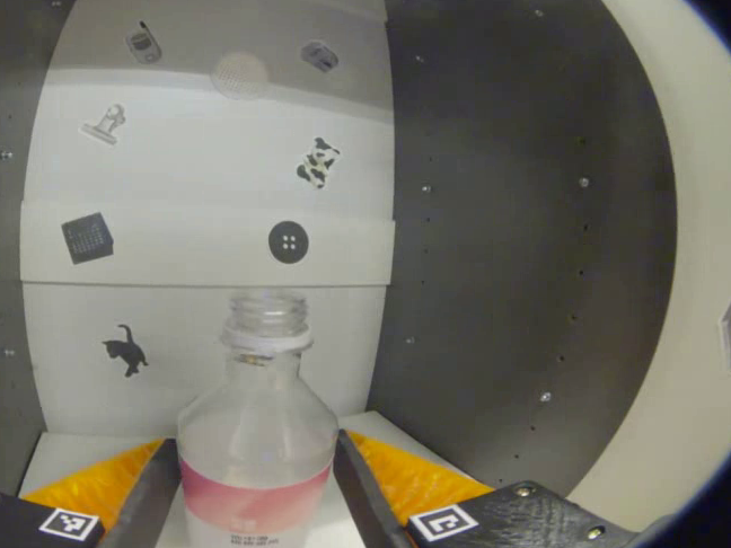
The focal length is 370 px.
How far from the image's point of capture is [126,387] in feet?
0.817

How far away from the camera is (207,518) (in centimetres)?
11.5

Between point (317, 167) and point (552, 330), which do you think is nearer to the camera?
point (552, 330)

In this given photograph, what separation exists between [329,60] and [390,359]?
0.366 metres

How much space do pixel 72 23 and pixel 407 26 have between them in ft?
1.165

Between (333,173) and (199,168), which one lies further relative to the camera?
(333,173)

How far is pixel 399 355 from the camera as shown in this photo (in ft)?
1.208

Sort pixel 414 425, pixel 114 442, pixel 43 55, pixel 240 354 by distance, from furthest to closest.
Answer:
pixel 414 425, pixel 114 442, pixel 43 55, pixel 240 354

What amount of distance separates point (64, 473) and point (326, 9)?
58.7 cm

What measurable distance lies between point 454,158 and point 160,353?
0.323m

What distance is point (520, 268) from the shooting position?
10.01 inches

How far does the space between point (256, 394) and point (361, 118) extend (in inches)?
12.87

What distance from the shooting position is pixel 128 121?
22.3cm

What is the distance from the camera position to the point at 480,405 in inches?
10.83

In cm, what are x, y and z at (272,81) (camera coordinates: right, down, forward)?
(-7.5, -20.8, 29.0)

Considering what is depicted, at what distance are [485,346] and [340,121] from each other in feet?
0.891

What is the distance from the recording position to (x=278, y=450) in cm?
11.6

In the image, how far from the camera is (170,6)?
0.721 feet

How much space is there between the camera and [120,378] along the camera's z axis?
0.245 metres

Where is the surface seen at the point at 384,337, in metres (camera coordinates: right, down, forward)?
(0.023, 0.078, 0.391)

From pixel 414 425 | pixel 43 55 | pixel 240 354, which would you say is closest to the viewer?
pixel 240 354

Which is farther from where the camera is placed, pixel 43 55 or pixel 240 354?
pixel 43 55

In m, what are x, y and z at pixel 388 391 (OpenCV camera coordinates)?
(0.032, 0.144, 0.378)
